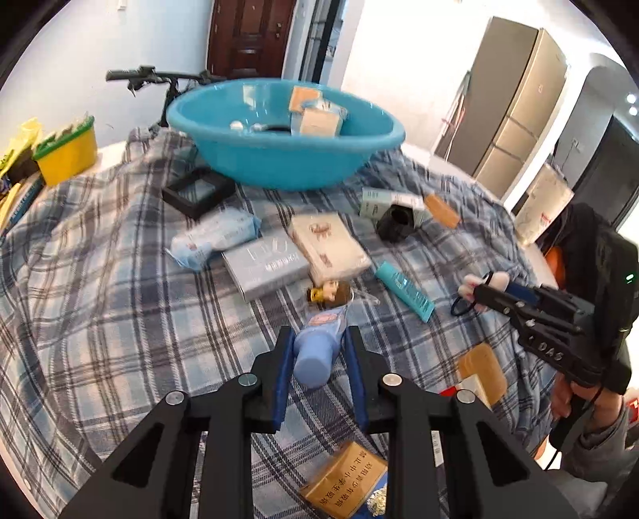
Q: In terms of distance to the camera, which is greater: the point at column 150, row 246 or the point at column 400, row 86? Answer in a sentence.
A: I think the point at column 400, row 86.
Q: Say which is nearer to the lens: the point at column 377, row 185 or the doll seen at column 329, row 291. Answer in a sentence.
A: The closer one is the doll seen at column 329, row 291.
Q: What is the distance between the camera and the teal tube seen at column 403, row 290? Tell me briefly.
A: Around 22.1 cm.
